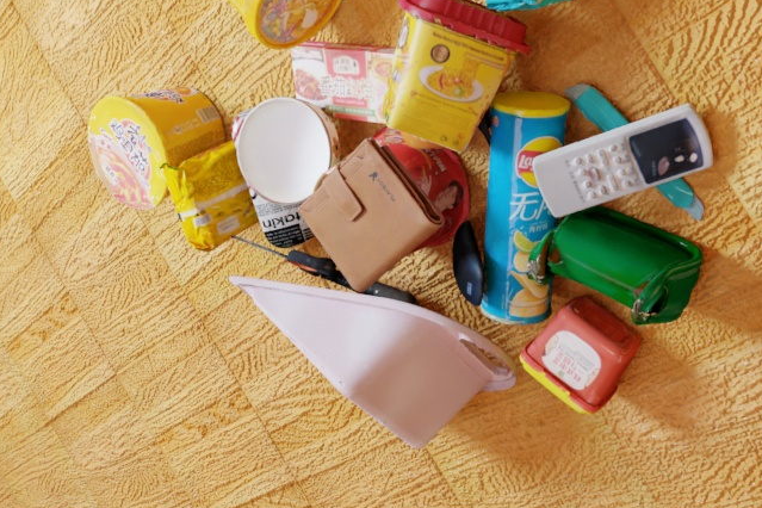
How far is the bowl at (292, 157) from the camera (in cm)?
115.9
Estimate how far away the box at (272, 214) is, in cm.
123.8
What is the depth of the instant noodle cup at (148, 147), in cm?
129.3
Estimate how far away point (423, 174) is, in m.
1.05
